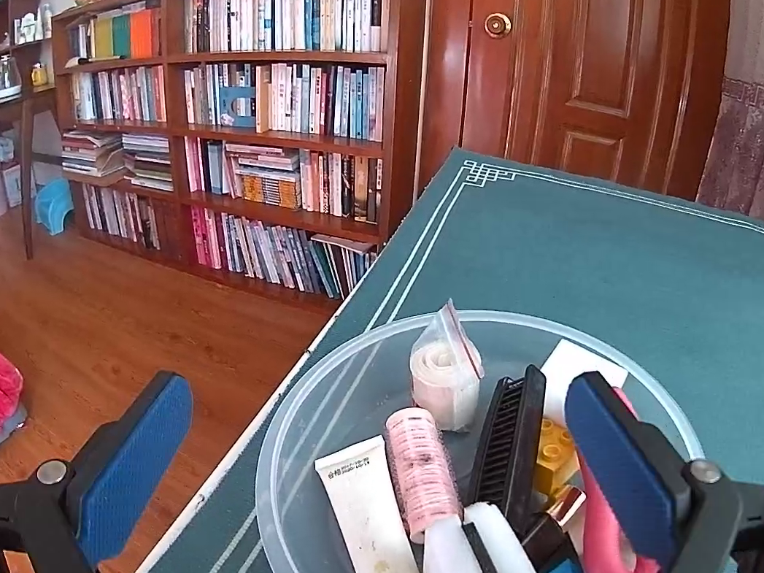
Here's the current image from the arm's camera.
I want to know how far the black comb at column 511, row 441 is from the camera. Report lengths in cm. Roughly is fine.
19cm
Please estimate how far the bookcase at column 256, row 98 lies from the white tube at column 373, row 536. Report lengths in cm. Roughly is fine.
131cm
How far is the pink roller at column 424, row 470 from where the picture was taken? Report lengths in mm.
185mm
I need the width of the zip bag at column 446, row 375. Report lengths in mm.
37mm
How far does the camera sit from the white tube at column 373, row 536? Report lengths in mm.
161mm
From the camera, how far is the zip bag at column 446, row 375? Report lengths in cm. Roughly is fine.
22cm
